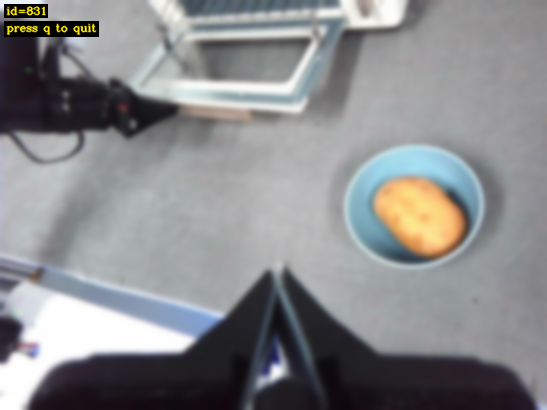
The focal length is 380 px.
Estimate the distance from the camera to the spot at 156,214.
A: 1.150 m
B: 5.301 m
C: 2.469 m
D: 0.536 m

D

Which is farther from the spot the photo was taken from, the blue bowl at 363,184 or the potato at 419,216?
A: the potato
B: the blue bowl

B

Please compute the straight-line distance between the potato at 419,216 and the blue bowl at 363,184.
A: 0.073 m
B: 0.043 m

A

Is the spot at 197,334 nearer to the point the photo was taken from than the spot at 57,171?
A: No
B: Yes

B

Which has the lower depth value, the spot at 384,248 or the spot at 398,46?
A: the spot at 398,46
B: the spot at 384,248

B

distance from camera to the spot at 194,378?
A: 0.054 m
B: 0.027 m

A

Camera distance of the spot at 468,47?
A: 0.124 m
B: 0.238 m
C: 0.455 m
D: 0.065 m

C

